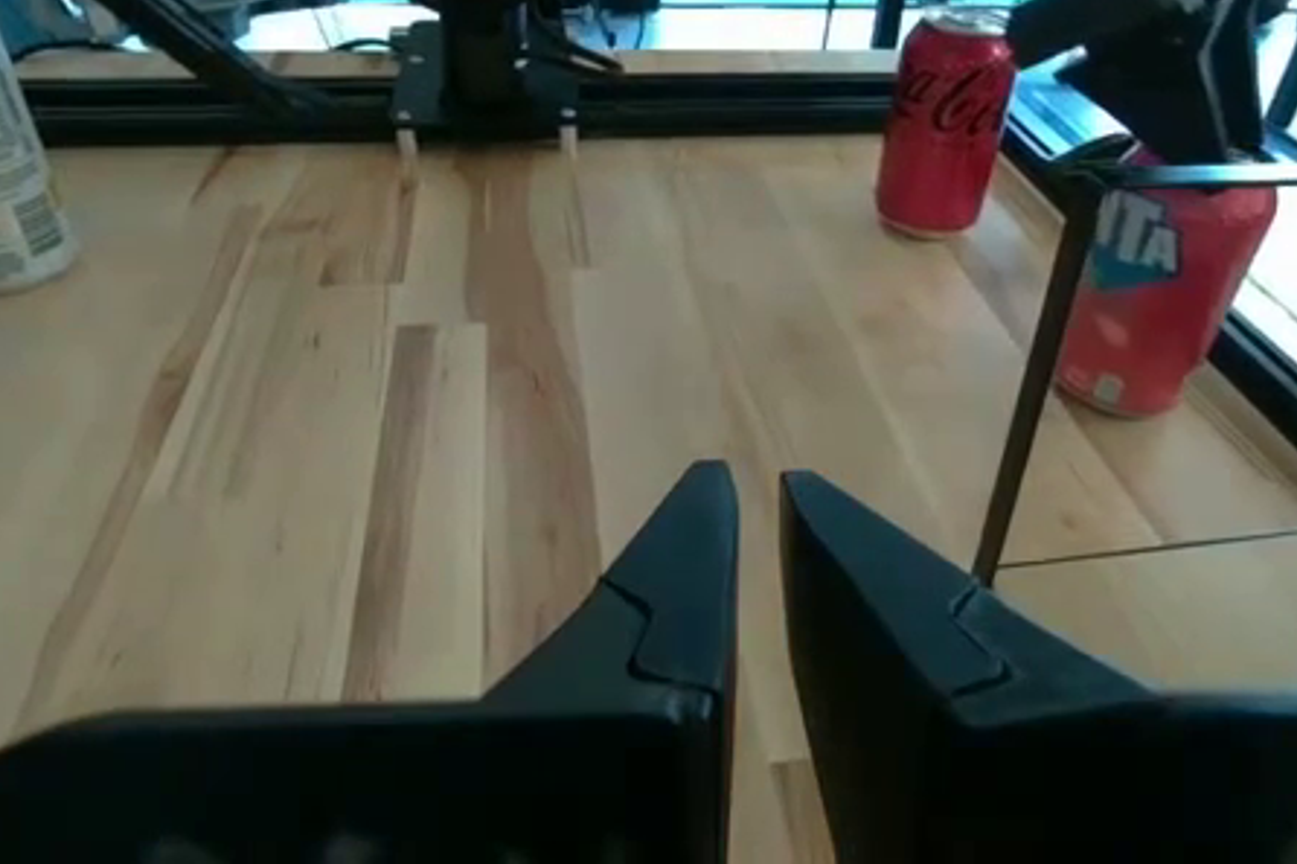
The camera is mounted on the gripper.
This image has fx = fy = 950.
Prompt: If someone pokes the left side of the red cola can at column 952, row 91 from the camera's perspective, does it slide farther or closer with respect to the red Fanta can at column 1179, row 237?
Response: closer

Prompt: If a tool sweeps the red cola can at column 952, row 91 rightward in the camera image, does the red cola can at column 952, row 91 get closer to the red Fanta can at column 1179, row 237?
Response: yes

